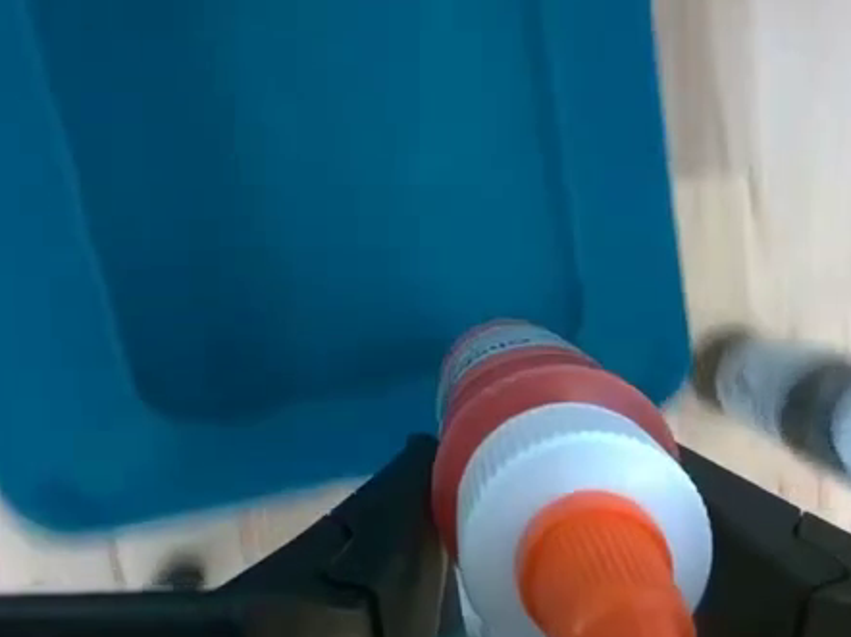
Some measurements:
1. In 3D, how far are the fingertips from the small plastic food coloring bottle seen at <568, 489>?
1.7 in
